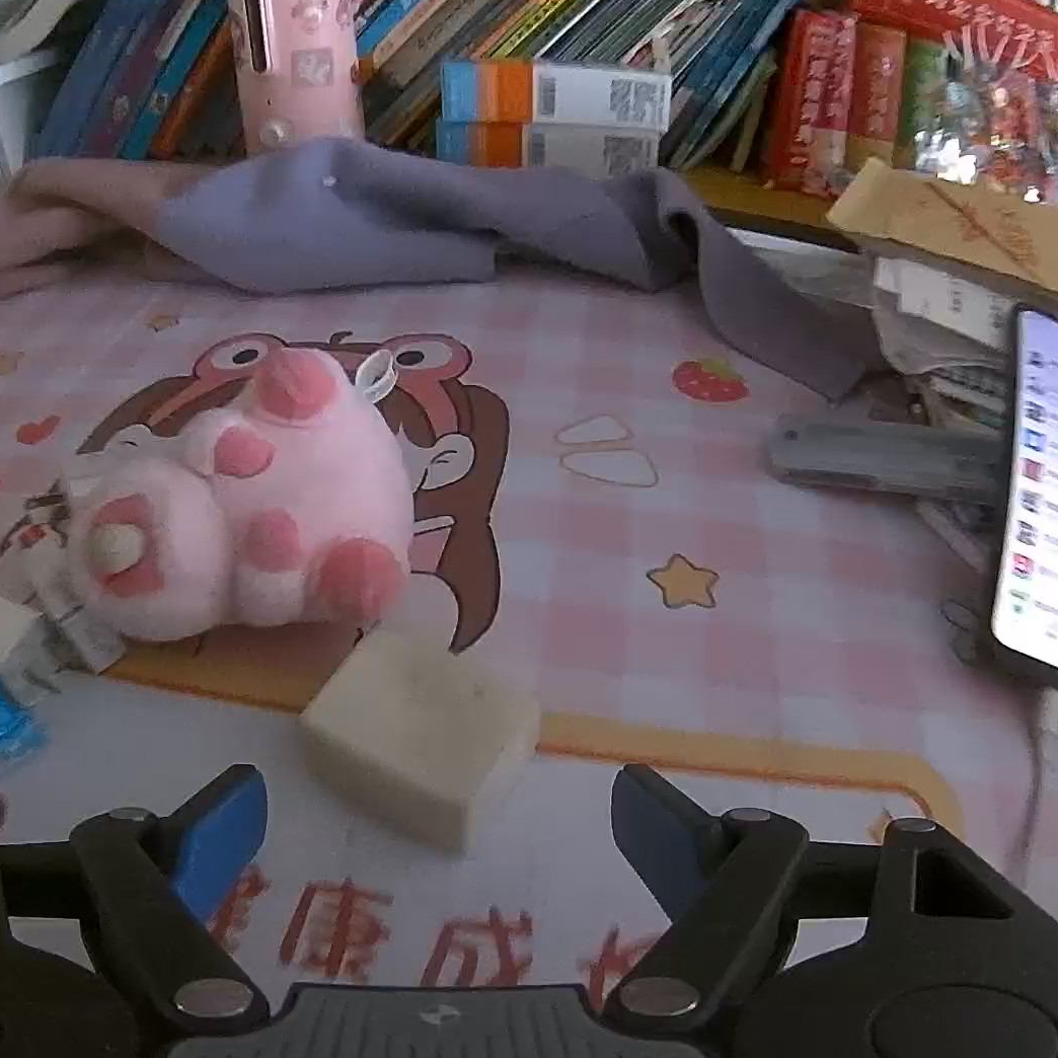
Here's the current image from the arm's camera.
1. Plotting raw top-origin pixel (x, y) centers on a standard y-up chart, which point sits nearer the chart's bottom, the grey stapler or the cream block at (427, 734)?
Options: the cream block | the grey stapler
the grey stapler
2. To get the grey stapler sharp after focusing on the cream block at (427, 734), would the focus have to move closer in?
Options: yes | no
no
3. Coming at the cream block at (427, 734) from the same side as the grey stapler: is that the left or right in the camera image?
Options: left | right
right
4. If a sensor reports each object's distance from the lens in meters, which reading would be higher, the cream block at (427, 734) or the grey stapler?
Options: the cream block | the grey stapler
the grey stapler
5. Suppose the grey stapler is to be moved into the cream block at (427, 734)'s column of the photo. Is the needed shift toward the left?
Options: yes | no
yes
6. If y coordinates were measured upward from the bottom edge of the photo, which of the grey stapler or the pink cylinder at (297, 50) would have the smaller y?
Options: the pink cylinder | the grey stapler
the grey stapler
